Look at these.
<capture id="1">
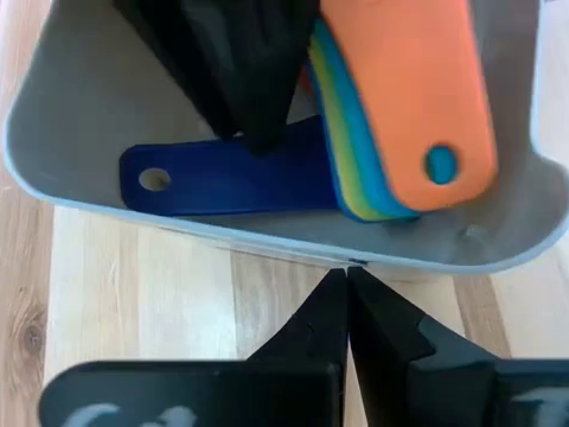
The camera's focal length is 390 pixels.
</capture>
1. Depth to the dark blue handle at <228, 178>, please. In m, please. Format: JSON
{"answer_m": 0.138}
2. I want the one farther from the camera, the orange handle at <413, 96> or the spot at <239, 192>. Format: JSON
{"answer": "spot at <239, 192>"}
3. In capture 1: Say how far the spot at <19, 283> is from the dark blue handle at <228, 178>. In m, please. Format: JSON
{"answer_m": 0.121}
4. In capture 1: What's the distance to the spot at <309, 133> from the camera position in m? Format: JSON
{"answer_m": 0.138}
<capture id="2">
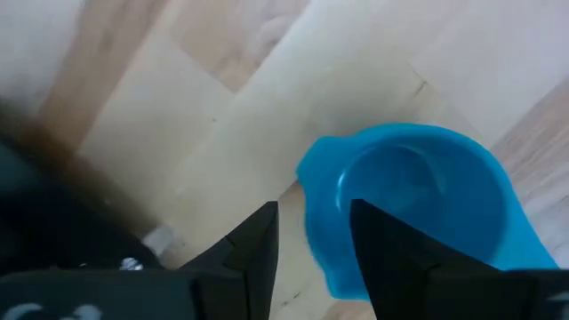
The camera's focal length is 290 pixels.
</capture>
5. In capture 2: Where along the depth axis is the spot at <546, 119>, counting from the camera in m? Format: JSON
{"answer_m": 0.109}
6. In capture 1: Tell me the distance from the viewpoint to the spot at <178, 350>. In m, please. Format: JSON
{"answer_m": 0.161}
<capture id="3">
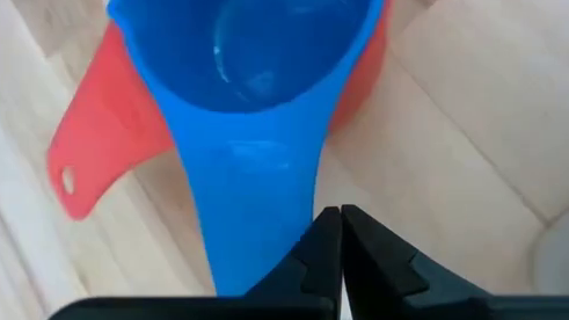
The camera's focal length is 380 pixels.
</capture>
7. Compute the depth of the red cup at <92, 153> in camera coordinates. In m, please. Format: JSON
{"answer_m": 0.125}
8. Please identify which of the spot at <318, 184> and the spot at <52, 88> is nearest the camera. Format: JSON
{"answer": "spot at <318, 184>"}
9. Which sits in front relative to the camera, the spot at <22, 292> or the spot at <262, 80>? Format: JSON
{"answer": "spot at <262, 80>"}
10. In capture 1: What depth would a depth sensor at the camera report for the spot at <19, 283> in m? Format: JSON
{"answer_m": 0.185}
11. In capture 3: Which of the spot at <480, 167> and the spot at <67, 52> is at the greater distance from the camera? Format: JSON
{"answer": "spot at <67, 52>"}
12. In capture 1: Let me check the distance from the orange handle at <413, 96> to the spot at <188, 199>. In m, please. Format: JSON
{"answer_m": 0.083}
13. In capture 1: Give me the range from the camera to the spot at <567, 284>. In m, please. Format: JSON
{"answer_m": 0.139}
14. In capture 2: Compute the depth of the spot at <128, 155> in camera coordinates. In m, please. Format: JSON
{"answer_m": 0.135}
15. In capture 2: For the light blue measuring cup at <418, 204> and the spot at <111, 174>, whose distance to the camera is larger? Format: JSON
{"answer": "spot at <111, 174>"}
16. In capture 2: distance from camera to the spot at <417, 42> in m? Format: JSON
{"answer_m": 0.106}
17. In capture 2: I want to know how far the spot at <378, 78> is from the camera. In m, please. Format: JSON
{"answer_m": 0.111}
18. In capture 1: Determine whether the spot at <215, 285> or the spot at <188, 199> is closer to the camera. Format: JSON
{"answer": "spot at <188, 199>"}
